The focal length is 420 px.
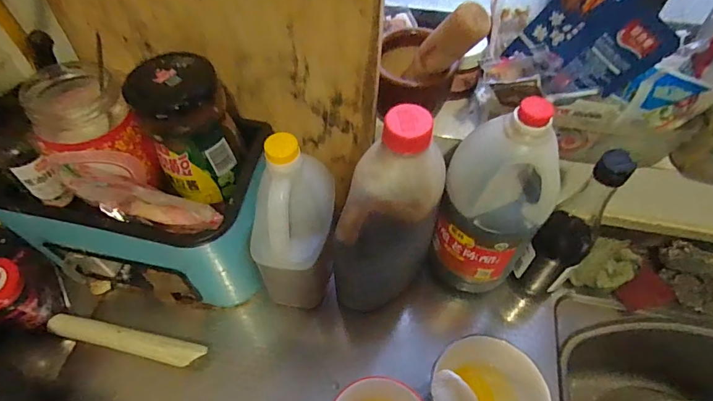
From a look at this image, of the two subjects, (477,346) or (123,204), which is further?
(477,346)

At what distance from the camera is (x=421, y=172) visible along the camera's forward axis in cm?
40.7

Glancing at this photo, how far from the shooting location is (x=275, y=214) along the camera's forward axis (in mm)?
427

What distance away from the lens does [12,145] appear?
408 millimetres

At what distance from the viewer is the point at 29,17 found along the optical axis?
0.534 meters

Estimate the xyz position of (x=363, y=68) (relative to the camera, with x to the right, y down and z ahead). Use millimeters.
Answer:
(7, -136, 435)

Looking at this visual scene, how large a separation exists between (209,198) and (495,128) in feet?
1.011

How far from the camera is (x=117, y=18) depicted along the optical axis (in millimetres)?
448

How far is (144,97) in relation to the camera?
0.380 metres

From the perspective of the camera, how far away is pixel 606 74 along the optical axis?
0.429m

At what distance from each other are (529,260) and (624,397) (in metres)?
0.328

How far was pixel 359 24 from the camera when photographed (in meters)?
0.401

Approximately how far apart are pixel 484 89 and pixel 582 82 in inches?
3.94

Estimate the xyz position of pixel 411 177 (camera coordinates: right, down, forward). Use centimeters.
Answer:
(5.2, -2.2, 40.3)

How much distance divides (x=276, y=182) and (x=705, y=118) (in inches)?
18.30

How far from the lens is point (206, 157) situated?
0.419m

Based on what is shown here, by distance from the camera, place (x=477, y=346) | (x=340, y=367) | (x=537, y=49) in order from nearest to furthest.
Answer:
(x=537, y=49), (x=477, y=346), (x=340, y=367)

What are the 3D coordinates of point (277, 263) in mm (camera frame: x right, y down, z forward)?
(-87, 70, 458)

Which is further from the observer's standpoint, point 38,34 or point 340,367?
point 340,367

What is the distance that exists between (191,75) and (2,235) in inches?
14.58

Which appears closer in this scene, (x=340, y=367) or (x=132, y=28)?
(x=132, y=28)

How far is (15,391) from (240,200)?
0.322 metres

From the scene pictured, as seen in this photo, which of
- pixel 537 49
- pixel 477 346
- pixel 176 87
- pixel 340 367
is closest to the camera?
pixel 176 87
